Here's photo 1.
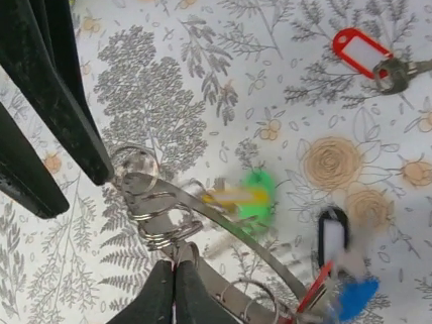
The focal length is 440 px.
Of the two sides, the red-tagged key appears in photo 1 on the right.
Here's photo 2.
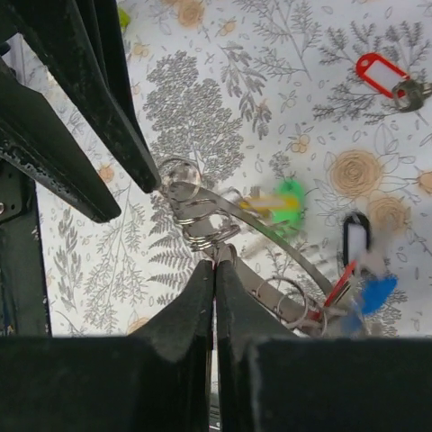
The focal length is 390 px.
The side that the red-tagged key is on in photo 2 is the right.
